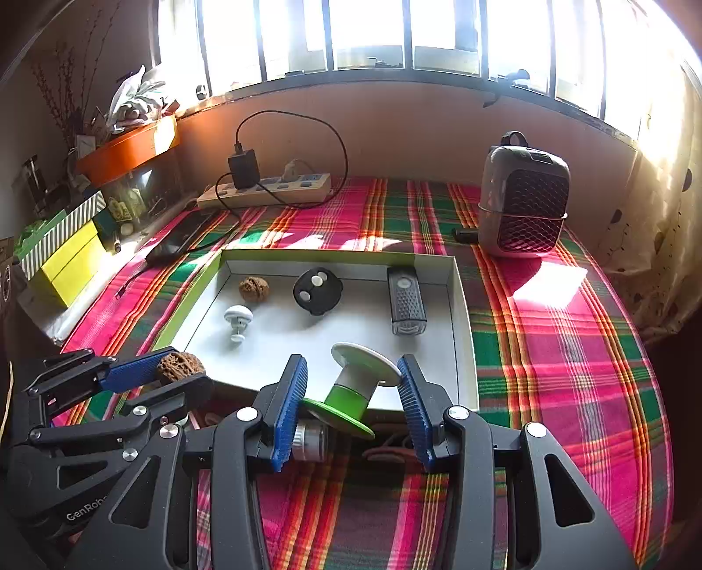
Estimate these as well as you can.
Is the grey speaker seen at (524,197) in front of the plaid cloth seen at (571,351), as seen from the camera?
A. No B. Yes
A.
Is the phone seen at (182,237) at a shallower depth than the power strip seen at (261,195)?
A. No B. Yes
B.
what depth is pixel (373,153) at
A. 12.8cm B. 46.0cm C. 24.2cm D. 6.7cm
B.
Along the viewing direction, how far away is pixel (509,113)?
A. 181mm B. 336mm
B.
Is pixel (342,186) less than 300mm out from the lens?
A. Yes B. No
B.
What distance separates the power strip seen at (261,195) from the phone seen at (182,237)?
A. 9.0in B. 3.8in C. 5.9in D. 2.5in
C.
